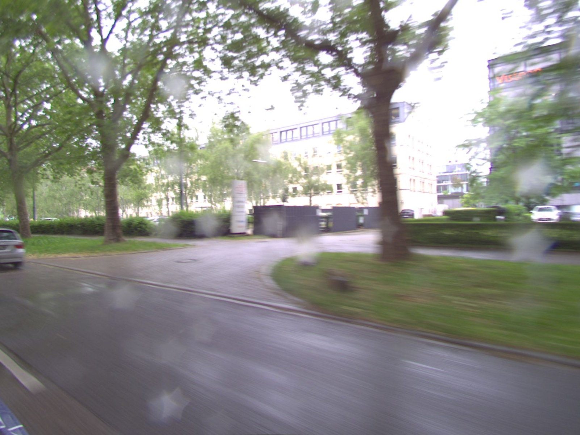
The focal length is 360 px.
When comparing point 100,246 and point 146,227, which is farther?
point 146,227

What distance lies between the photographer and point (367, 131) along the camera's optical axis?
9.09 metres

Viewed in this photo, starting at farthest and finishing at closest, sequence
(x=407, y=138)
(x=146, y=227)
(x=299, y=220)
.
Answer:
(x=407, y=138)
(x=146, y=227)
(x=299, y=220)

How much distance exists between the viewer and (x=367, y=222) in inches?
1202

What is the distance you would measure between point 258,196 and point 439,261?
31.9 metres

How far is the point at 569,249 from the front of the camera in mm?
10498

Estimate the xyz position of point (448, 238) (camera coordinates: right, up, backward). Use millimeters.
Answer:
(5645, -727, -13200)

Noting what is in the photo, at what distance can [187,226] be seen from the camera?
22290mm

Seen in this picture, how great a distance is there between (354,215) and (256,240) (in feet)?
42.1

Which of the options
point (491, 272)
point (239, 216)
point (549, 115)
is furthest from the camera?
point (239, 216)

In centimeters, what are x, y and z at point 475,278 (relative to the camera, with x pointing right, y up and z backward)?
(354, -113, -712)

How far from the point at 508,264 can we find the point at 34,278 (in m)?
11.3

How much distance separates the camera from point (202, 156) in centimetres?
4280

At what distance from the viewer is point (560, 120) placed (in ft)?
43.3

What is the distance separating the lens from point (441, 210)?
67.5 m

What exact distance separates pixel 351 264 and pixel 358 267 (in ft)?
1.75

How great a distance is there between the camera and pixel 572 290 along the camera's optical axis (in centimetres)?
593

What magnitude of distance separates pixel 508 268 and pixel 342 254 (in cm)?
381

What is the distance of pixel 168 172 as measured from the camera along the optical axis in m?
49.0

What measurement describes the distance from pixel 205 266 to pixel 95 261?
538 cm

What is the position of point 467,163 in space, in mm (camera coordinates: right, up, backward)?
(19147, 5692, -40151)

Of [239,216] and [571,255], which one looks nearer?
[571,255]

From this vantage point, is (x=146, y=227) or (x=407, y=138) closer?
(x=146, y=227)
